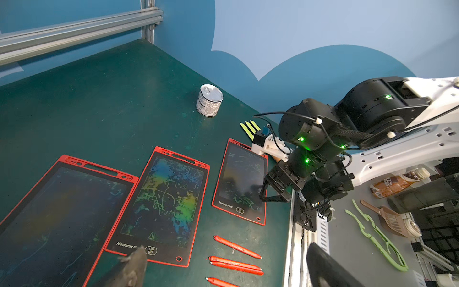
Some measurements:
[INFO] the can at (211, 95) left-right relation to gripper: Left.
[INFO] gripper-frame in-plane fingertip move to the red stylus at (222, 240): 0.9 centimeters to the left, 21.2 centimeters down.
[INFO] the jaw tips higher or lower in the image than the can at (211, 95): Lower.
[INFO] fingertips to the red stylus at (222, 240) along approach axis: 16.4 centimeters.
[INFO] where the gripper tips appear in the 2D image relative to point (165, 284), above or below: Above.
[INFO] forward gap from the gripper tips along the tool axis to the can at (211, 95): 44.5 centimeters.
